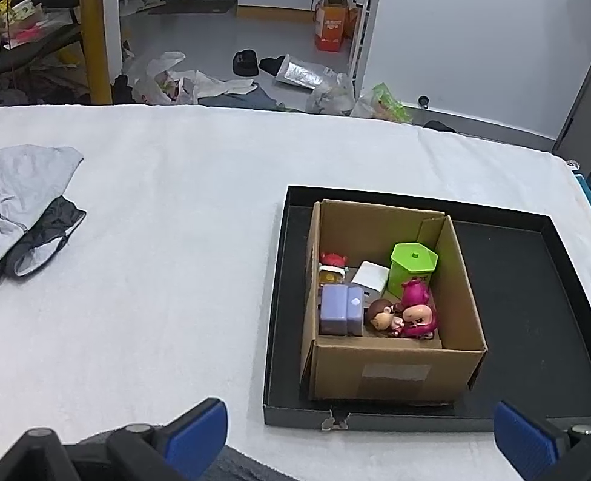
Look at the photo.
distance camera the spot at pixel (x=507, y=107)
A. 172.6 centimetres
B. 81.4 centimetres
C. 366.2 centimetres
A
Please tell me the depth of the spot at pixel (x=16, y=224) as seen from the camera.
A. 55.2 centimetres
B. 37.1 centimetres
A
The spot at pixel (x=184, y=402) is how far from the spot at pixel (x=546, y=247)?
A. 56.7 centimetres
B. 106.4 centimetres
A
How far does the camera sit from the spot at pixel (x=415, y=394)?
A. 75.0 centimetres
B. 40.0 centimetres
B
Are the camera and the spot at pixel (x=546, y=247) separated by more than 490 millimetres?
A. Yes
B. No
A
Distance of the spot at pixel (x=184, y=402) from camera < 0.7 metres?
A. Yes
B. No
A
